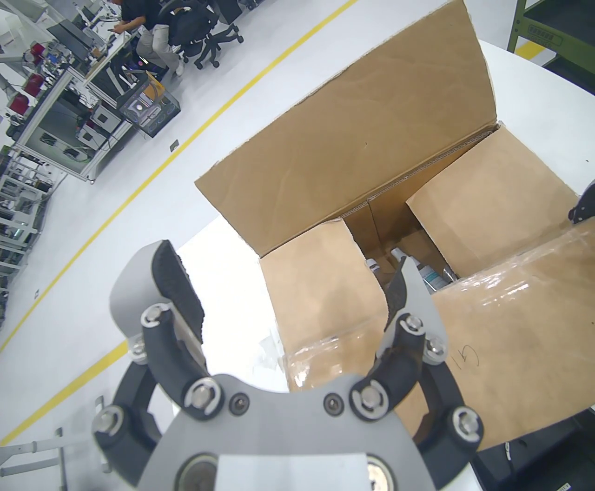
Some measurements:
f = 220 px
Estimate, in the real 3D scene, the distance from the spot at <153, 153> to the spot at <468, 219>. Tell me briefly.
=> Close to 273.7 cm.
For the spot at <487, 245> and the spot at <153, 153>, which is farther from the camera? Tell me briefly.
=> That would be the spot at <153, 153>.
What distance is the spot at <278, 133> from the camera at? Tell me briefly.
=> Depth: 22.1 cm.
